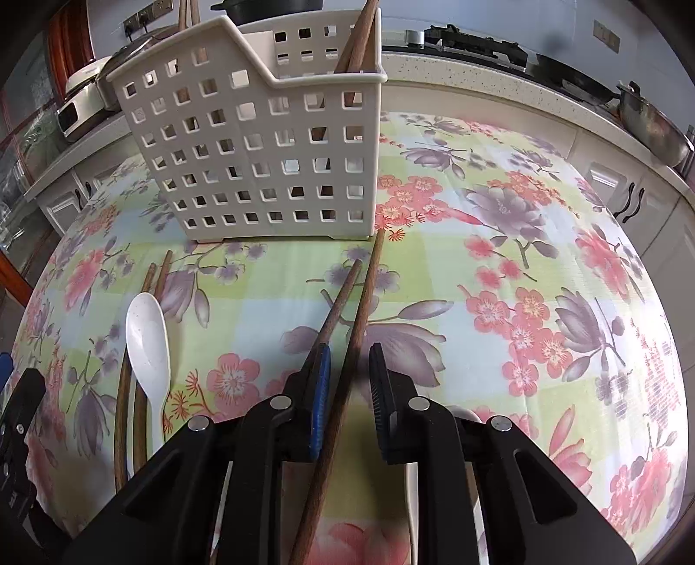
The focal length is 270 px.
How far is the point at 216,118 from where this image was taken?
0.106 meters

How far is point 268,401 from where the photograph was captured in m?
0.076

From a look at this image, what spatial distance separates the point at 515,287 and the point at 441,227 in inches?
2.73

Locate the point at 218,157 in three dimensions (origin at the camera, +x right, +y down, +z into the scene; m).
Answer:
(-0.072, -0.072, 0.124)

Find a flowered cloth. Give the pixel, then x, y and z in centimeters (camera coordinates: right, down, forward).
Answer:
(500, 278), at (10.0, -0.6, 15.8)

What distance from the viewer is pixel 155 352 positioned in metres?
0.122

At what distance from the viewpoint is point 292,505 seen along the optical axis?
91 mm

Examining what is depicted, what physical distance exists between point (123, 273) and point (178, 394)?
140 millimetres

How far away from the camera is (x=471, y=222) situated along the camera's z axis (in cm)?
18.9

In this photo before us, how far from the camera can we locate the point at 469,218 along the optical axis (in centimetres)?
19.2

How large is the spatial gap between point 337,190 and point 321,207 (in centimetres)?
1.7

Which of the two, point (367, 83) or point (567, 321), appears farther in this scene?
point (567, 321)

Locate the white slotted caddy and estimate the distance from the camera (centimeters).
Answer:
(261, 148), 12.0 centimeters

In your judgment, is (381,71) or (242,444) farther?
(381,71)

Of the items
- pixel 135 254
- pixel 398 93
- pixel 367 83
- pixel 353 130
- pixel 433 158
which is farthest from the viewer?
pixel 398 93

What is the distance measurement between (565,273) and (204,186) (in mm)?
263

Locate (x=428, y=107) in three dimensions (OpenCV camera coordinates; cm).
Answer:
(11.7, -26.6, 32.0)

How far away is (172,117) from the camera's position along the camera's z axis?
98 mm

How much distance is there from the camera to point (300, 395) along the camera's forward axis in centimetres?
8.4
